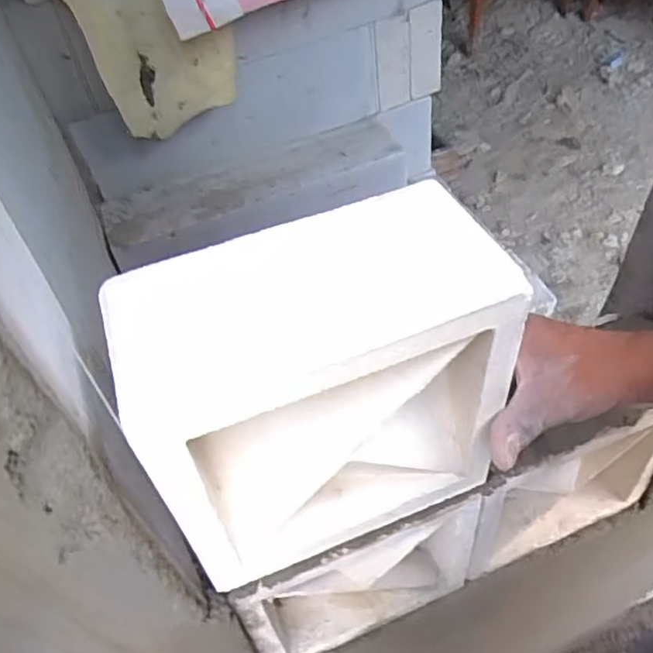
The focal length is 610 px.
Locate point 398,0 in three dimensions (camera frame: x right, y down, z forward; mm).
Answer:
(134, -607, 1100)

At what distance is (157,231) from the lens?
1096 mm

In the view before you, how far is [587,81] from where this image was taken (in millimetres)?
2467

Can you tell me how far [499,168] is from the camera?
2.134 metres

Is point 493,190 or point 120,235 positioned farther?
point 493,190

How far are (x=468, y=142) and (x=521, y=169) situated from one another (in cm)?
23.5

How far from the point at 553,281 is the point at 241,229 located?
1059mm

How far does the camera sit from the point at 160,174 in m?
1.144

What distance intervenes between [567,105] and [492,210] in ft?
2.502

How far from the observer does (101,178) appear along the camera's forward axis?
1102 millimetres

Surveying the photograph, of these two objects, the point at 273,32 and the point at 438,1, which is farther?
the point at 438,1

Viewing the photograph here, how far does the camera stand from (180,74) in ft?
3.298

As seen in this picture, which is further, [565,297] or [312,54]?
[565,297]

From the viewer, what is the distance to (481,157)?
7.120 ft

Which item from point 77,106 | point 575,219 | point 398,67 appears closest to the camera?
point 77,106

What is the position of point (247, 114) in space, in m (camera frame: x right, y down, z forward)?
(-0.152, -0.409, 1.144)

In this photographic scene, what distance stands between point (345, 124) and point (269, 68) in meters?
0.225

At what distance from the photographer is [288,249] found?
327mm

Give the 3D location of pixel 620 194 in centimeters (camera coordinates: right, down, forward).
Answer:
(95.6, -43.0, 197.4)

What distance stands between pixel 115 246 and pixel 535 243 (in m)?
1.309

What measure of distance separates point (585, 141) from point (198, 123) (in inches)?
64.17

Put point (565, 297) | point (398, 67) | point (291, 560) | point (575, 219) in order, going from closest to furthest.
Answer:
1. point (291, 560)
2. point (398, 67)
3. point (565, 297)
4. point (575, 219)

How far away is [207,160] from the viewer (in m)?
1.170
